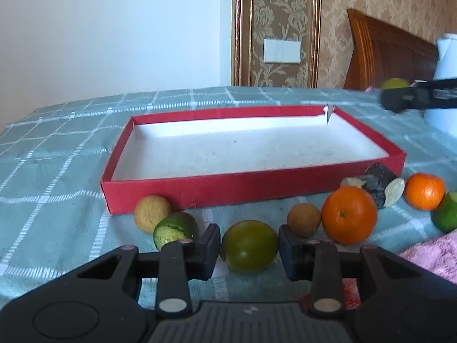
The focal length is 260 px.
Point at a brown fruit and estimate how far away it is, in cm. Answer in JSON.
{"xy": [304, 220], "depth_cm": 18.7}
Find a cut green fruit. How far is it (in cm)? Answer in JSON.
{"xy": [175, 230], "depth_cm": 15.7}
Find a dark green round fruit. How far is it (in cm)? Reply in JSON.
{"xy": [250, 244], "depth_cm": 13.8}
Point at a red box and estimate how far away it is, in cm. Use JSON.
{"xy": [251, 186], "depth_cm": 21.9}
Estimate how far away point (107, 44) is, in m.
0.70
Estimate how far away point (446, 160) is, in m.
0.34
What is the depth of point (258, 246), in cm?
13.8
